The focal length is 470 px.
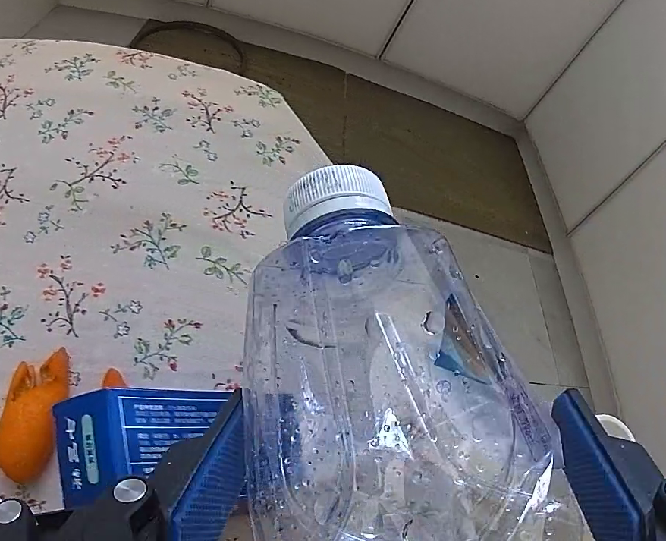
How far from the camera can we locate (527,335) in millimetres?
778

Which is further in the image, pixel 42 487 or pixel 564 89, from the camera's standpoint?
pixel 564 89

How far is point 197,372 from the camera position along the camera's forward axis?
28.7 cm

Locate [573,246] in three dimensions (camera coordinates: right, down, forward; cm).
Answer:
(46.6, -4.8, 83.0)

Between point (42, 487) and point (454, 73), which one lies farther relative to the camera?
point (454, 73)

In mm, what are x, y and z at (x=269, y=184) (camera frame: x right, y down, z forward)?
(-56, -74, 399)

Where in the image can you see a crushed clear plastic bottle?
(403, 428)

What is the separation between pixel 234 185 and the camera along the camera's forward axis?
385 mm

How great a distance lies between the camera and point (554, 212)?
95.2 centimetres

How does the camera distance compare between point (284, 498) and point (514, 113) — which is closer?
point (284, 498)

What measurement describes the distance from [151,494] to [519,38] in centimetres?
107.3

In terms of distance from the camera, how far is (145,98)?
15.21 inches

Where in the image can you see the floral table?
(31,208)

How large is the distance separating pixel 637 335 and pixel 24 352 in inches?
30.86

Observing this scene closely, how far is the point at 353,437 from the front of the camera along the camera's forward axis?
0.295ft

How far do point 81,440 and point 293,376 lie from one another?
0.487ft

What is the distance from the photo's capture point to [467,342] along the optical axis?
102mm

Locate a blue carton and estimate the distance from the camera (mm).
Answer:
(137,435), 193 mm

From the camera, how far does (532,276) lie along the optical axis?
34.39 inches

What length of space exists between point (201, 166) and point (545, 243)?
2.665ft
